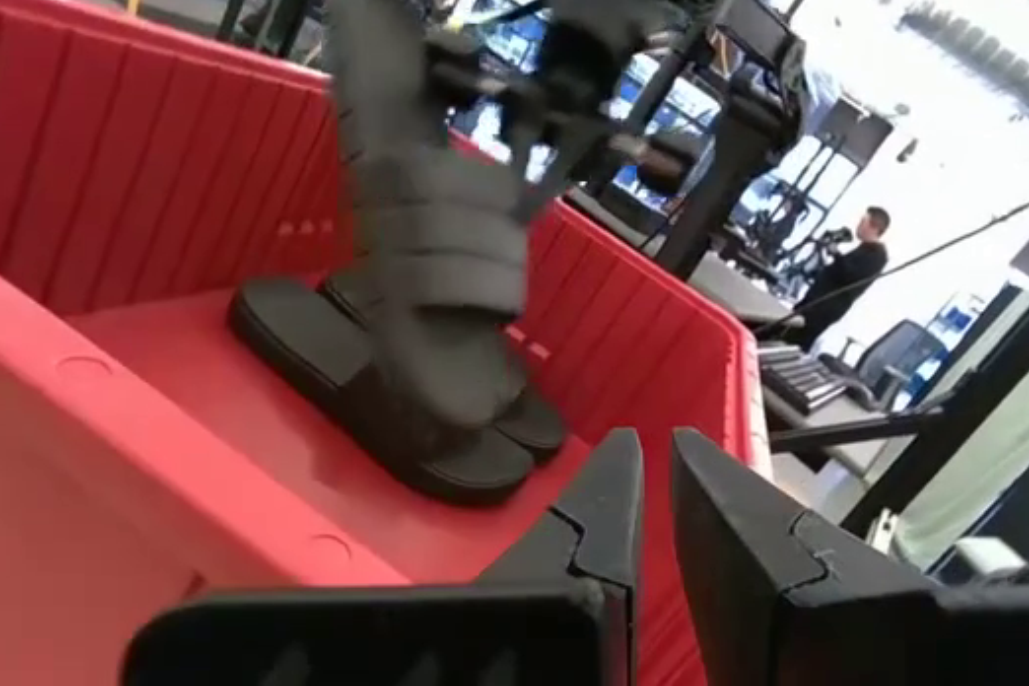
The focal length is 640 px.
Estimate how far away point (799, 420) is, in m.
1.061
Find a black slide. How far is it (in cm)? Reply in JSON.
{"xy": [464, 466], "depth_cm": 50.7}
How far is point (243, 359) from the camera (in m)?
0.492
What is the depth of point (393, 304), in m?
0.379
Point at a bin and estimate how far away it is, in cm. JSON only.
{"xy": [162, 481], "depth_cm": 12.8}
